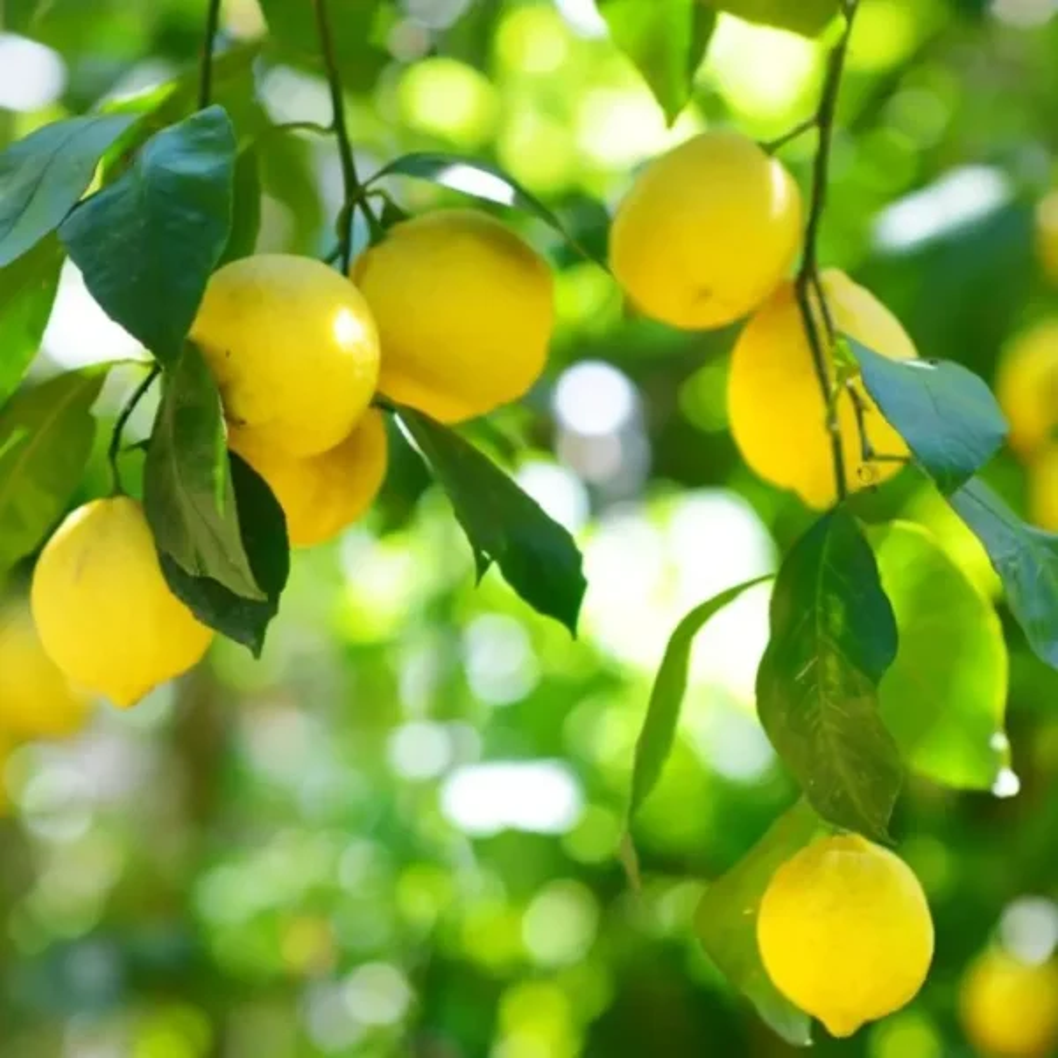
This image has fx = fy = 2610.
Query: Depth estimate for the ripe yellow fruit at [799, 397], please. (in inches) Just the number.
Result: 35.1
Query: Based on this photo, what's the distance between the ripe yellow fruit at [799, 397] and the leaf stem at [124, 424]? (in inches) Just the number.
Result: 9.0
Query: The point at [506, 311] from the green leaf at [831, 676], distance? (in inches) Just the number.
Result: 6.9
